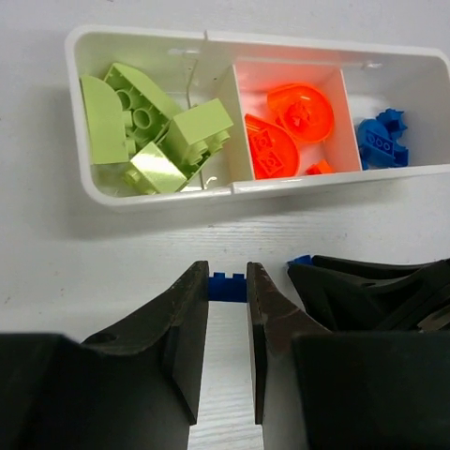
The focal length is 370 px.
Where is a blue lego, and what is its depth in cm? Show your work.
Position in the image: (223, 290)
Edges: (226, 301), (228, 277)
Span in pixels = √((228 - 226)² + (301 - 277)²) = 24 px
Actual span ≈ 1.0 cm
Distance = focal length · actual span / span in pixels = 370 · 1.0 / 24 = 15.4 cm
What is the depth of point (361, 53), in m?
0.260
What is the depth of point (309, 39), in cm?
24.1
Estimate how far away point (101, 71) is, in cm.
22.1
